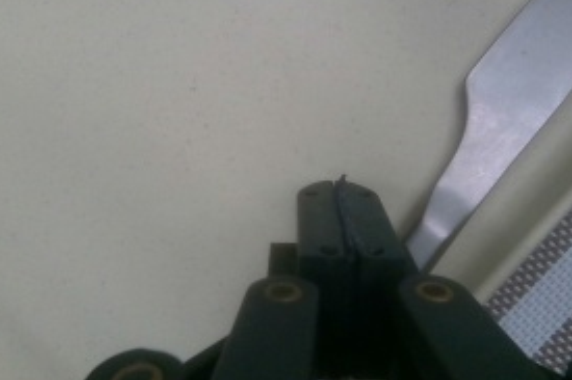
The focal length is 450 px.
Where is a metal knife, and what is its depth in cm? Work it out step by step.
Pixel: (525, 77)
Edges: (489, 52), (556, 105)
Size in pixels = √((556 - 489)² + (105 - 52)²) = 85 px
Actual size ≈ 2.0 cm
Depth = focal length × actual size / size in pixels = 450 × 2.0 / 85 = 10.6 cm
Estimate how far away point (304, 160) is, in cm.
11.4
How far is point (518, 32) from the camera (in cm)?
10.8
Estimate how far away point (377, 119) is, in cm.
11.3
